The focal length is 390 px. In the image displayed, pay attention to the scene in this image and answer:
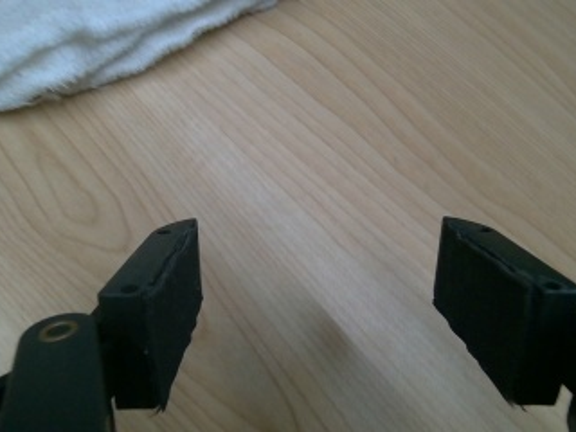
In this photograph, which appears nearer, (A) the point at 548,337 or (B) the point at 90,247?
(A) the point at 548,337

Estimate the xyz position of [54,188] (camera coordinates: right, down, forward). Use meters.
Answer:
(-0.075, -0.009, 0.125)

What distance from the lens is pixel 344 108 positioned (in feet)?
0.556

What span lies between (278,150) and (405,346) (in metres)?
0.084

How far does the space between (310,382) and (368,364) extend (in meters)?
0.020

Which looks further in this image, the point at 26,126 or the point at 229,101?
the point at 229,101

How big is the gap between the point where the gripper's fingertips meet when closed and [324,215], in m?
0.033

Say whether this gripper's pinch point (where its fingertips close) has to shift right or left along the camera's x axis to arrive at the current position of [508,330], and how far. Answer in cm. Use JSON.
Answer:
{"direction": "right", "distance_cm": 3.2}

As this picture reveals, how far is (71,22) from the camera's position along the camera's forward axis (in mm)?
130

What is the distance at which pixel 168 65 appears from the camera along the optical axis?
15.7 cm

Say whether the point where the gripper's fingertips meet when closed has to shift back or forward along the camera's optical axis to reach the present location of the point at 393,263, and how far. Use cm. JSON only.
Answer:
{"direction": "forward", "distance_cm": 3.0}

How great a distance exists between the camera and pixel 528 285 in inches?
2.61

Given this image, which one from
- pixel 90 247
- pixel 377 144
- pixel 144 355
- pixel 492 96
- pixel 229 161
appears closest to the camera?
pixel 144 355

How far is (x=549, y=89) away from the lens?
0.212 meters

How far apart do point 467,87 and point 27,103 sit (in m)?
0.191

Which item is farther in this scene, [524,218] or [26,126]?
[524,218]

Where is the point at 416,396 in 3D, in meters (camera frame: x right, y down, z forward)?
(0.041, 0.057, 0.124)

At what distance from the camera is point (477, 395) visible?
5.07 inches

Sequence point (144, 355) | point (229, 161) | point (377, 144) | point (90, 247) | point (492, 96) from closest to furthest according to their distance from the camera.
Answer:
point (144, 355) → point (90, 247) → point (229, 161) → point (377, 144) → point (492, 96)

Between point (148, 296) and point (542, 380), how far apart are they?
69 millimetres

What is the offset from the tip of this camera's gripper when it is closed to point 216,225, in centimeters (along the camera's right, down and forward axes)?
(-3.2, -0.3, 2.0)

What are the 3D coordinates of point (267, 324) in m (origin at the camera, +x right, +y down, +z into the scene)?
(-0.006, 0.034, 0.122)

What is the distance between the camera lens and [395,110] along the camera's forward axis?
0.579 ft

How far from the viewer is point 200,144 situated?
0.474ft

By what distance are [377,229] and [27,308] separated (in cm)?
11.5

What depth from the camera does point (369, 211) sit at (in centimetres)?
15.0

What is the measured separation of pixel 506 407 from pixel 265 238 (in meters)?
0.098
